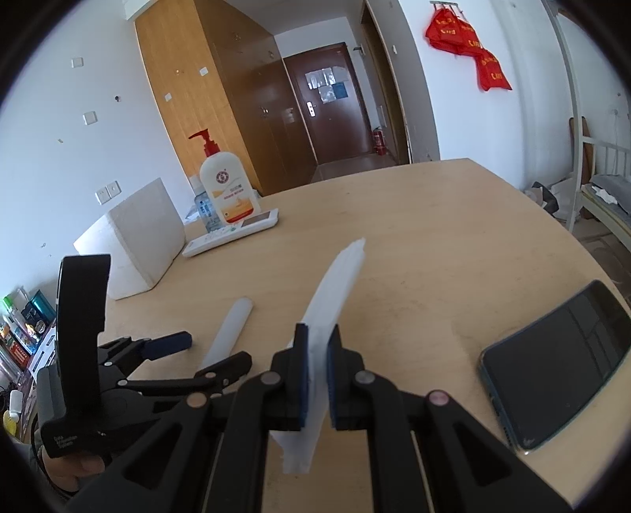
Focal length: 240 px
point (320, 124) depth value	346.6 centimetres
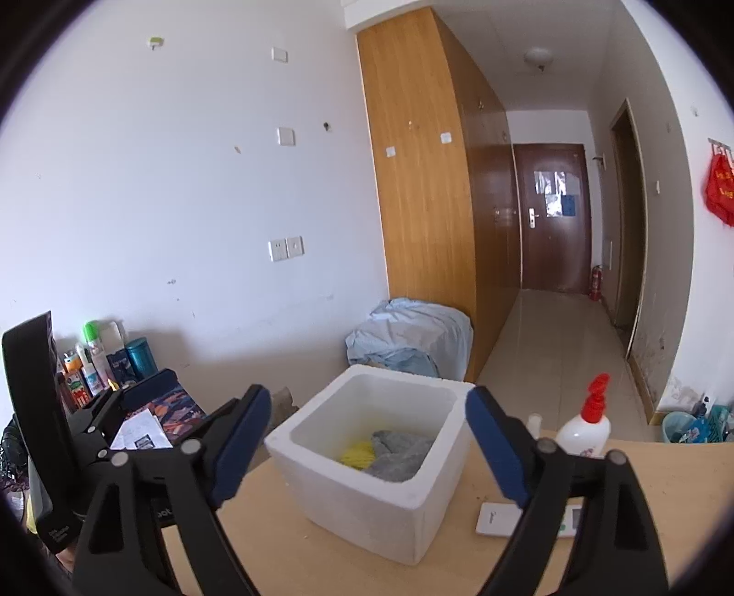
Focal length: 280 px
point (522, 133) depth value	277.9 centimetres
